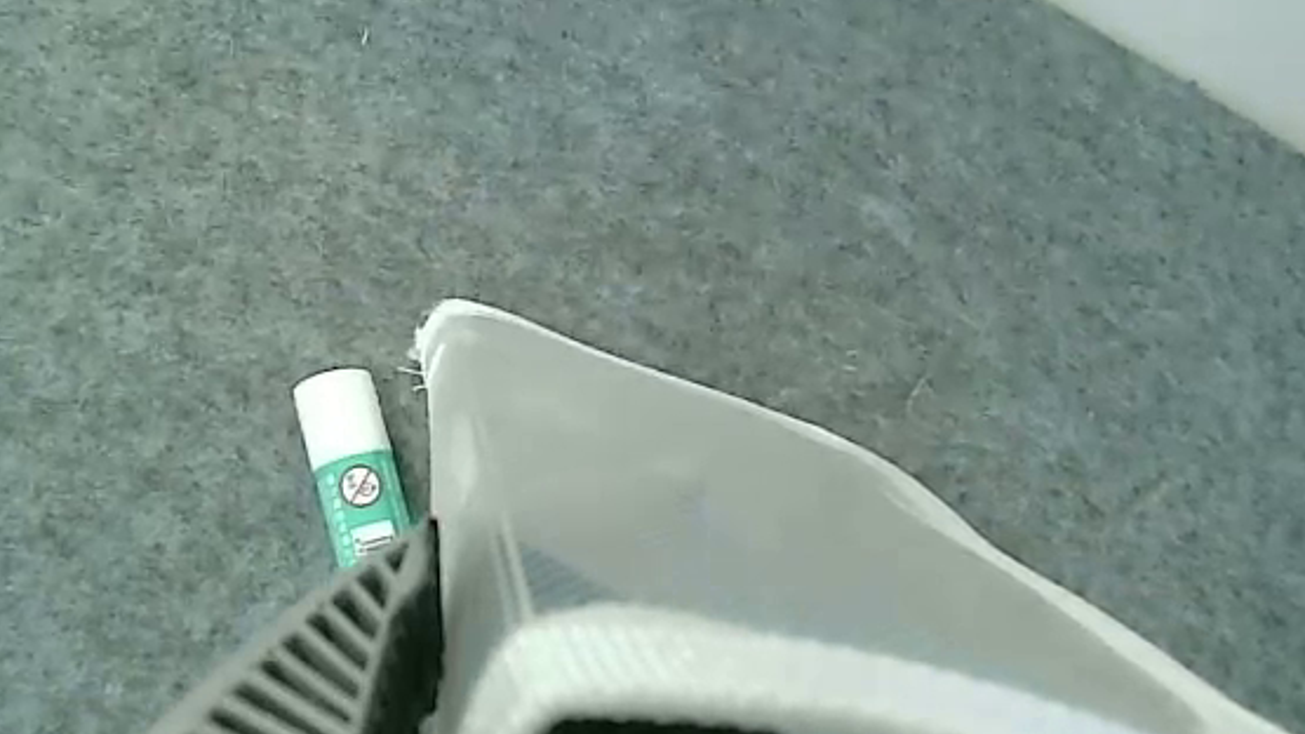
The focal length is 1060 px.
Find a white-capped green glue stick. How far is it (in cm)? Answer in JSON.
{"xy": [337, 405], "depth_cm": 28.4}
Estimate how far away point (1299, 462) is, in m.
0.383
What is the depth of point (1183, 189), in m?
0.423
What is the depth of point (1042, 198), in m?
0.400
